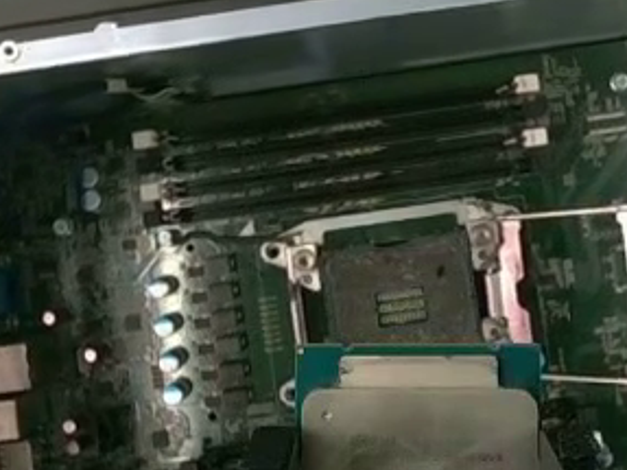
[request] the depth at pixel (105, 230)?
[reply] 351 millimeters
[request] More than 800 millimeters between the camera and pixel (361, 241)? Return a boolean.
[reply] false
[request] Checking: how far is pixel (497, 123) from my camera right now?
[reply] 333 millimeters
[request] Work out which of pixel (431, 396) and pixel (213, 204) is closer to the camera.
[reply] pixel (431, 396)
[request] Find the distance between pixel (302, 361) and the camera.
[reply] 161 millimeters
[request] How far is pixel (431, 423) from where the picture was taken?
[reply] 160 millimeters
[request] Work out how far pixel (302, 361) is from pixel (431, 396).
[reply] 24 millimeters
